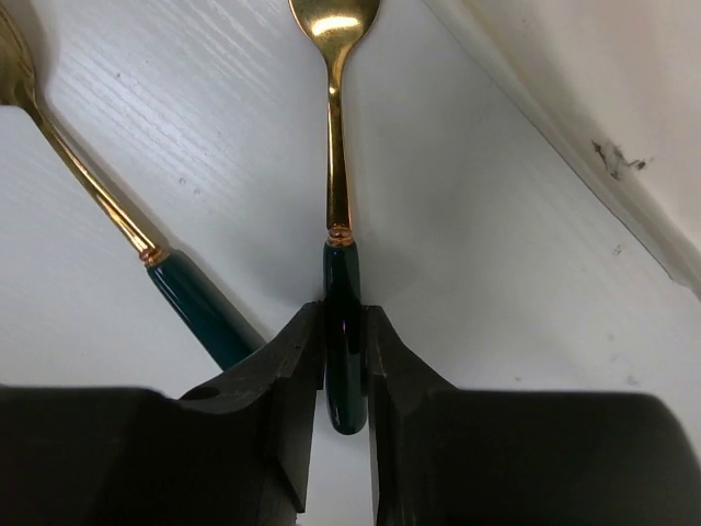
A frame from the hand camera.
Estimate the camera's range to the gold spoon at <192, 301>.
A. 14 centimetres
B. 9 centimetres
A
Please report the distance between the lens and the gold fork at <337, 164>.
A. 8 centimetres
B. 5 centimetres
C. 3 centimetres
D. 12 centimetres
D
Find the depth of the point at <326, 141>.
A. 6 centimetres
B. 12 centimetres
B
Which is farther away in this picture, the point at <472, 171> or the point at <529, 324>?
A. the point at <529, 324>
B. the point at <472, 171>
A
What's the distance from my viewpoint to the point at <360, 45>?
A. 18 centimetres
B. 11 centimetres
B
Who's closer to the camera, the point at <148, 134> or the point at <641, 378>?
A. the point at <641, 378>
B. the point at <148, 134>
B
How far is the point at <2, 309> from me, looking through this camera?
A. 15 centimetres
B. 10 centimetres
A
